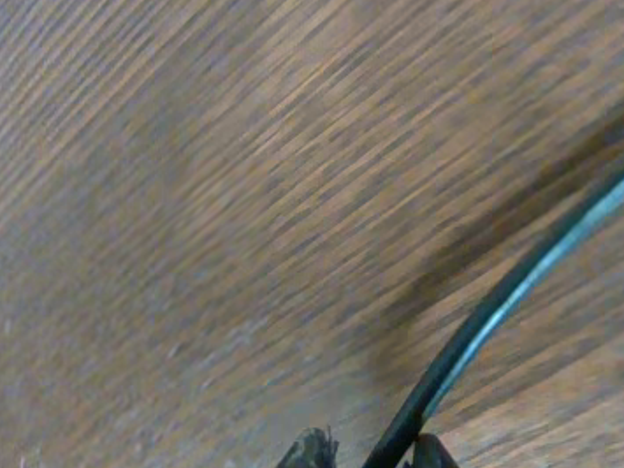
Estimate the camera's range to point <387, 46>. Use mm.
108
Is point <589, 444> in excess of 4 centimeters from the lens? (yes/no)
Yes
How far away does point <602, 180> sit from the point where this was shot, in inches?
3.7
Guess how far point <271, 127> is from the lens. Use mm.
119
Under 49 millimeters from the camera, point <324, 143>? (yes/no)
No
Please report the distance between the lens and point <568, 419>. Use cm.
9.8
